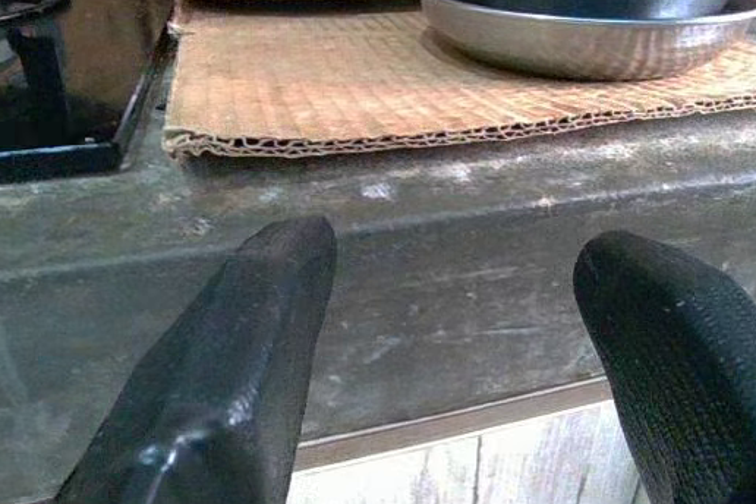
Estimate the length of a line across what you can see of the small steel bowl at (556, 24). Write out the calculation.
Real size ≈ 12.4 cm
Opposite edges: (427, 17), (743, 36)
Apparent size = √((743 − 427)² + (36 − 17)²) = 317 px
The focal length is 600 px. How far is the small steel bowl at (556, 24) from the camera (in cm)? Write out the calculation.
Distance from the camera = focal length × real size / apparent size = 600 × 12.4 / 317 = 23.5 cm
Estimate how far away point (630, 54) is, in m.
0.217
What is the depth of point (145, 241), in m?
0.142
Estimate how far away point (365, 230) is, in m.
0.152
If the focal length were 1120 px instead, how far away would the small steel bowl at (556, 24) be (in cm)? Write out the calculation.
Distance from the camera = focal length × real size / apparent size = 1120 × 12.4 / 317 = 43.8 cm
